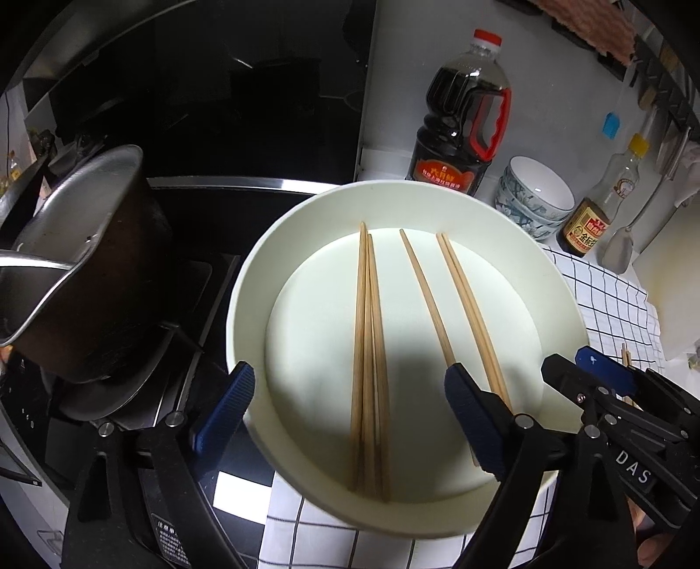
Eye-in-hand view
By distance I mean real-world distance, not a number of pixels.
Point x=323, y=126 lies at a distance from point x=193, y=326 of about 26.6 cm.
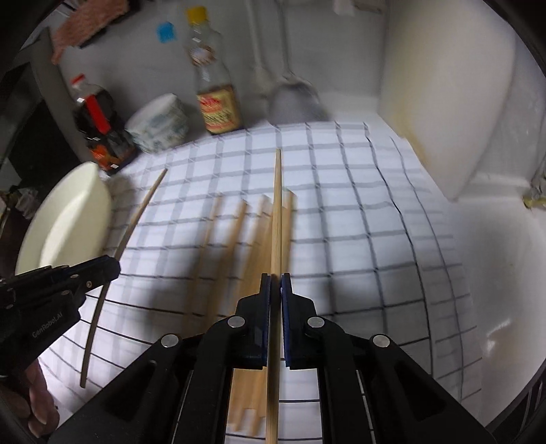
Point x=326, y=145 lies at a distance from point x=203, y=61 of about 23.4 cm.
